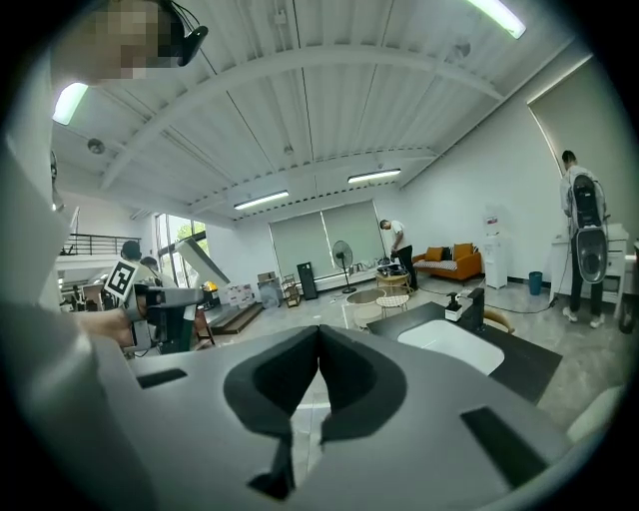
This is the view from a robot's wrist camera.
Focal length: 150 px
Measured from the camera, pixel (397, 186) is 4.35 meters away.
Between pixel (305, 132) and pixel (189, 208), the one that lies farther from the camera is pixel (189, 208).
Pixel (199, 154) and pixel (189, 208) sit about 1.66 meters from each other.
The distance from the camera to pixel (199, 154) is 1.45 meters.
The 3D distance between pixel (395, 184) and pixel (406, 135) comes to 2.61 meters.
